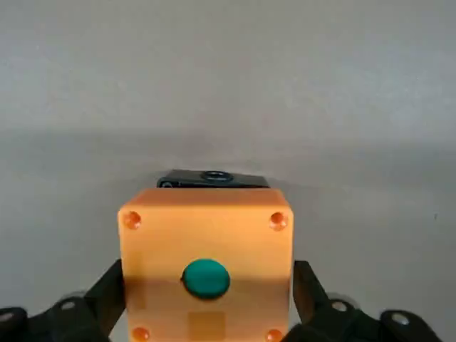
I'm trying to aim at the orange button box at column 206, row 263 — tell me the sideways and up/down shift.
0.1 cm to the left / 1.5 cm up
